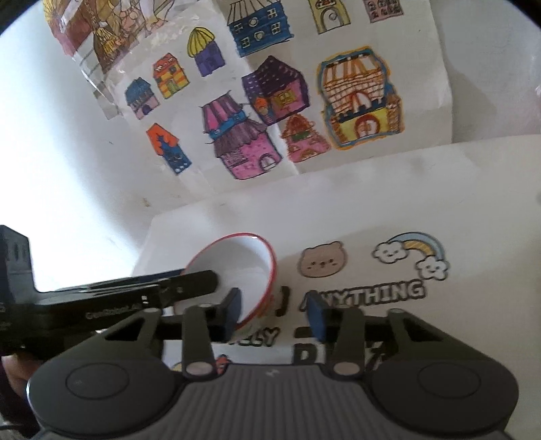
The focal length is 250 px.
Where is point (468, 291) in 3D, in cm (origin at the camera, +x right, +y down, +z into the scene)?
(12.3, 3.6, 12.0)

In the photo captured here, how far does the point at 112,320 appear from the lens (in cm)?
11.9

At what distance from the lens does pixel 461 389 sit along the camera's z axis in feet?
0.124

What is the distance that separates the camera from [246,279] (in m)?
0.177

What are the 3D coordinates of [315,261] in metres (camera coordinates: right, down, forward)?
(0.033, 0.021, 0.195)

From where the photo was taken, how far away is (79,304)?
101 millimetres

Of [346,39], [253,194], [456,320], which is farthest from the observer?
[253,194]

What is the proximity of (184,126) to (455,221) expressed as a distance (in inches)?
11.77

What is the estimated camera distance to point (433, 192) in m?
0.183

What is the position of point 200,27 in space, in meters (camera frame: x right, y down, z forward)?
(-0.072, -0.203, 0.175)

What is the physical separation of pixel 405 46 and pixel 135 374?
28.5 cm

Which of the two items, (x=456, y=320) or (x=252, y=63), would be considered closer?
(x=456, y=320)

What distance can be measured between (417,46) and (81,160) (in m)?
0.513

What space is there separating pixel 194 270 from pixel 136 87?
237mm

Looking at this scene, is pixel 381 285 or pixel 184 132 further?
pixel 184 132

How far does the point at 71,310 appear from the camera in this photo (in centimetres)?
9.7

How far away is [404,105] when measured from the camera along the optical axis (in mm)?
200

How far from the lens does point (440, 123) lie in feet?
0.655

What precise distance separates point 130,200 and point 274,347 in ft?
1.222

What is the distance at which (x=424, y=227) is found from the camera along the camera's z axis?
16.7 cm

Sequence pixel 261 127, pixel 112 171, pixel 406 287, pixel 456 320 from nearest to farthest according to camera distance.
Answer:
pixel 456 320 < pixel 406 287 < pixel 261 127 < pixel 112 171

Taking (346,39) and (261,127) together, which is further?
(261,127)
